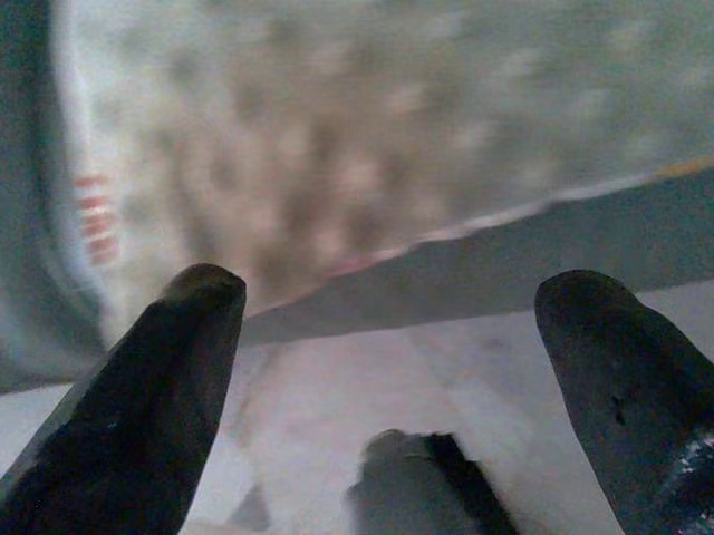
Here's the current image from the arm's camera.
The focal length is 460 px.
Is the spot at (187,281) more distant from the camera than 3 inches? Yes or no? yes
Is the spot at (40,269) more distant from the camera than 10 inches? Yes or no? no
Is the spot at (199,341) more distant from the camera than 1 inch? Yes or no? yes
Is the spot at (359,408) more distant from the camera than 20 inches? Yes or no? yes
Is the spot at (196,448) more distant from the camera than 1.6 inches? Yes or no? yes
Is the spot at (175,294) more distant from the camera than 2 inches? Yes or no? yes
